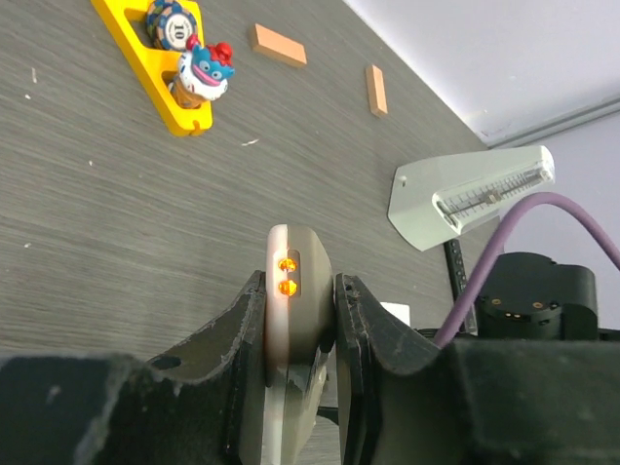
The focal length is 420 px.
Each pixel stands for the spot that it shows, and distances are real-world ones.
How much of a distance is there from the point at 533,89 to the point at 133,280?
851 millimetres

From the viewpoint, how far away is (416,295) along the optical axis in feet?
1.91

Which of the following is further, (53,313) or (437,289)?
(437,289)

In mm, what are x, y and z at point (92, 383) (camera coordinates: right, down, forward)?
(-17, 12, 33)

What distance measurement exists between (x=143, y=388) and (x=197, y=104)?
0.35 meters

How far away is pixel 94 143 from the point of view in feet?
1.01

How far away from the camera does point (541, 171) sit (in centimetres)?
48.5

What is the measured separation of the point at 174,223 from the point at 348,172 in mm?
261

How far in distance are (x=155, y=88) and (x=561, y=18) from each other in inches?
26.93

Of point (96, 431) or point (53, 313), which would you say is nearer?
point (96, 431)

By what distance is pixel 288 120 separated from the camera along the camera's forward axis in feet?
1.55

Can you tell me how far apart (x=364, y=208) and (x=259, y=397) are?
45.0 centimetres

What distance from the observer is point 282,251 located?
0.421 ft

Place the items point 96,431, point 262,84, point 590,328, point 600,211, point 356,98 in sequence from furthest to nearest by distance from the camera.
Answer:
point 600,211
point 356,98
point 262,84
point 590,328
point 96,431

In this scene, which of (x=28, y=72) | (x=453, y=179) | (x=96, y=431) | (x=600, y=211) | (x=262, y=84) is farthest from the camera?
(x=600, y=211)

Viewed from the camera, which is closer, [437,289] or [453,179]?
[453,179]

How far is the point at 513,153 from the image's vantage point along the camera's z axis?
1.662 ft

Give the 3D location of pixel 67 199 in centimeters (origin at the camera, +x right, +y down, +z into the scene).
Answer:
(-16.4, -2.2, 28.5)

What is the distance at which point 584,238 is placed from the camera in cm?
82.3

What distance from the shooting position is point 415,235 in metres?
0.58

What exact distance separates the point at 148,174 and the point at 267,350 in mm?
258

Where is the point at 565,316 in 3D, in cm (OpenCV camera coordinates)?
(14.5, 4.7, 23.3)

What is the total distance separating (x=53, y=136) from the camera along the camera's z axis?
28.8cm
